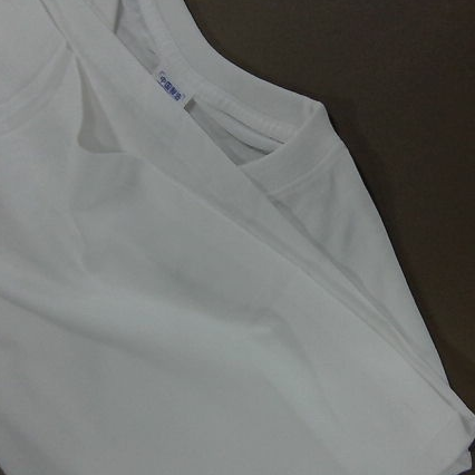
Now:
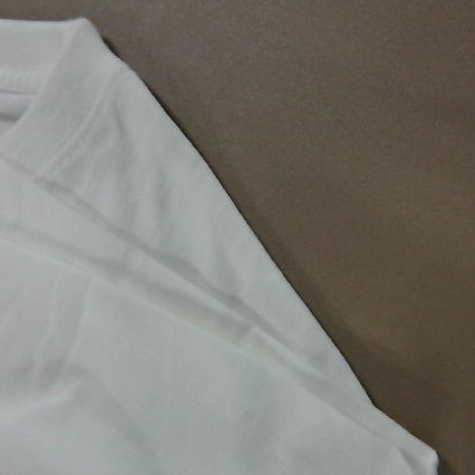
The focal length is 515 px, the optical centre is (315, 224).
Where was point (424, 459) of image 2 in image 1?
[471, 422]
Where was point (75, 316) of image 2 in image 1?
[281, 286]
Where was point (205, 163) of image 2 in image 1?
[381, 219]
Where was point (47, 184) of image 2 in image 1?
[276, 202]
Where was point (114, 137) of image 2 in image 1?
[325, 186]
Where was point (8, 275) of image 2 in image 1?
[241, 250]
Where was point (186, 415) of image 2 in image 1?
[339, 361]
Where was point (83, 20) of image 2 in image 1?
[320, 104]
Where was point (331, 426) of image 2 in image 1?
[423, 391]
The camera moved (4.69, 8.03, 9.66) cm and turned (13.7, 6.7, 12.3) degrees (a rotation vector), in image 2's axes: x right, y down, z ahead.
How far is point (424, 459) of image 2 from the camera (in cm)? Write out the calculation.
In image 1: (471, 422)
Lens distortion: small
Without the rotation = (471, 422) rotated by (-13.7, -6.7, -12.3) degrees = (478, 532)
Disparity in y = 532 − 459 = 73 px
Pixels from centre = 532 − 224 = 308 px
Depth = (focal length × move down − pixels from centre × move ahead) ÷ disparity = (515 × 8.03 − 308 × 9.66) ÷ 73 = (4135.45 − 2975.28) ÷ 73 = 1160.17 ÷ 73 = 15.9 cm
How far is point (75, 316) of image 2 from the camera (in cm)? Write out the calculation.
In image 1: (281, 286)
Lens distortion: small
Without the rotation = (281, 286) rotated by (-13.7, -6.7, -12.3) degrees = (245, 431)
Disparity in x = 245 − 75 = 170 px
Pixels from centre = 245 − 315 = -70 px
Depth = (focal length × move right − pixels from centre × move ahead) ÷ disparity = (515 × 4.69 − (-70) × 9.66) ÷ 170 = (2415.35 − (-676.2)) ÷ 170 = 3091.55 ÷ 170 = 18.2 cm
